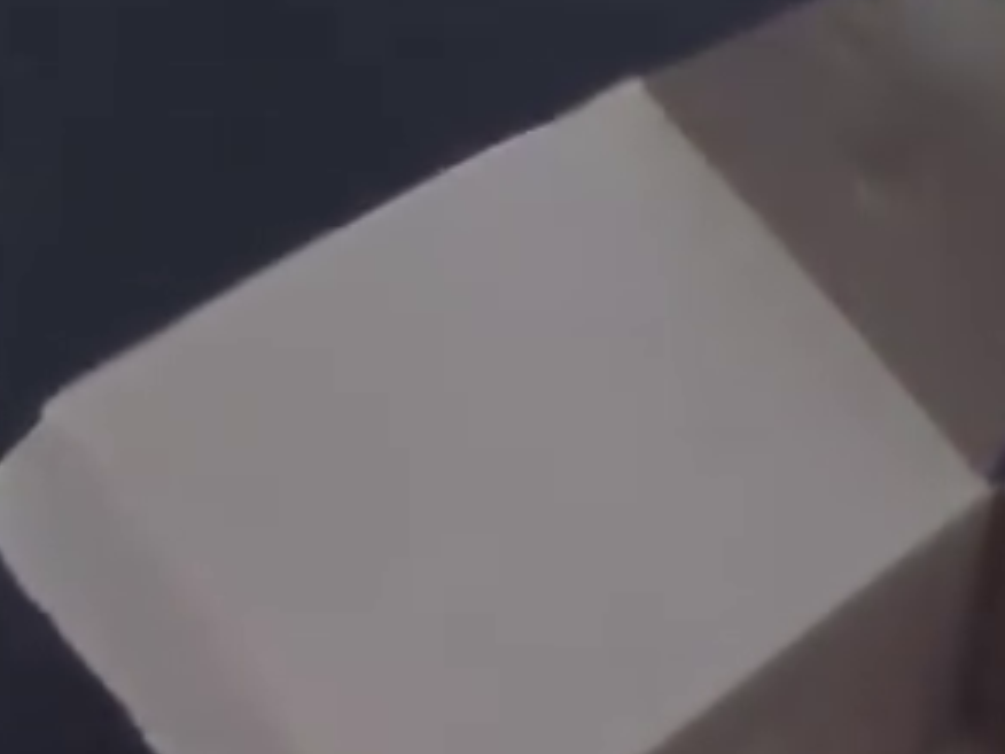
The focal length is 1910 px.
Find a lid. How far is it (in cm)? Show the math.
Location: (442, 518)
Endpoints: (449, 172), (798, 638)
Apparent size = sqrt((798 - 449)^2 + (638 - 172)^2) = 582 px
Physical size: about 12.4 cm
Distance = focal length * physical size / apparent size = 1910 * 12.4 / 582 = 40.7 cm
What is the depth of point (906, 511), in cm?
39.8
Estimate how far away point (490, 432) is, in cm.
37.9
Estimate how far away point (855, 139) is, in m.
0.393
